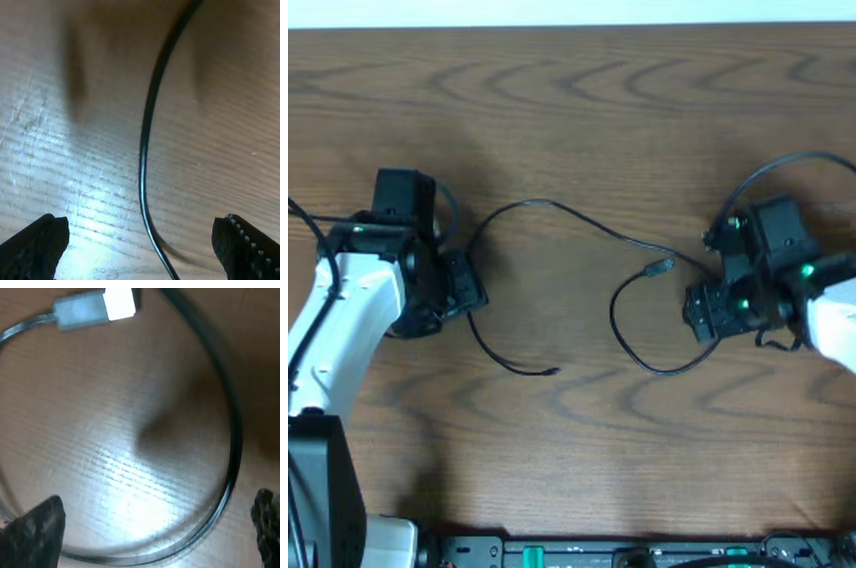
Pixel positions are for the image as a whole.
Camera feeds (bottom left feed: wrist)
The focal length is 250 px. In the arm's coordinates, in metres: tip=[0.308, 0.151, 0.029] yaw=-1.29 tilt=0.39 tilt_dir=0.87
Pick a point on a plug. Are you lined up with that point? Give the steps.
Plug: at (96, 306)
Where the gripper would land: (168, 486)
Offset right in the image: about -0.036 m
Offset up in the image: about 0.089 m
Image right, in the arm's axes = (cos(yaw), sin(yaw)) = (cos(-1.29), sin(-1.29)) = (0.277, -0.961)
Image up, in the arm's axes = (-sin(yaw), cos(yaw)) = (0.961, 0.277)
Move = offset right * image right + offset up * image up = -0.036 * (0.277, -0.961) + 0.089 * (0.961, 0.277) = (0.076, 0.059) m
Target = tip + move = (0.308, 0.151) + (0.076, 0.059) = (0.384, 0.210) m
Length of the move = sqrt(0.076^2 + 0.059^2) = 0.096 m
Lined up (within 0.02 m)? 0.096 >= 0.02, so no
